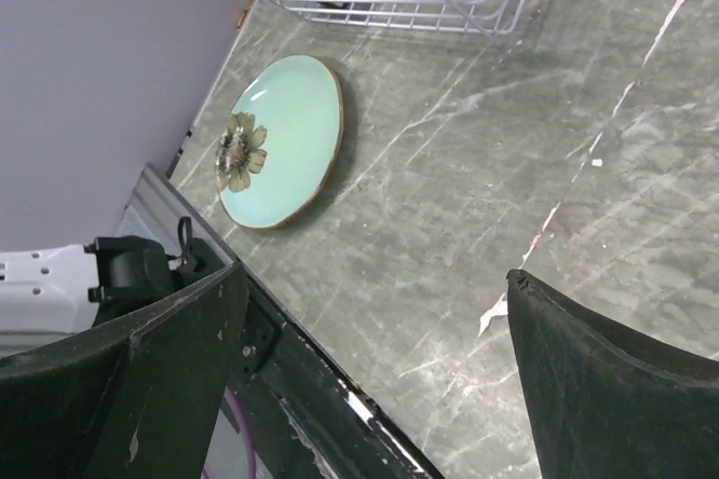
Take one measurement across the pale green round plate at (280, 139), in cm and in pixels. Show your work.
True size ≈ 19.7 cm
Edges: (242, 225), (317, 59)
Size in the image = √((317 - 242)² + (225 - 59)²) = 182 px
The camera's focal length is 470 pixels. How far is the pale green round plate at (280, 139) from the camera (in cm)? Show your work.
Depth = focal length × true size / size in the image = 470 × 19.7 / 182 = 50.9 cm
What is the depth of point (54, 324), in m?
0.383
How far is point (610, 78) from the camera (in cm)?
34.2
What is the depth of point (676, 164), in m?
0.305
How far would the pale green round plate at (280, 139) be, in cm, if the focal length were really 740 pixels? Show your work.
Depth = focal length × true size / size in the image = 740 × 19.7 / 182 = 80.1 cm
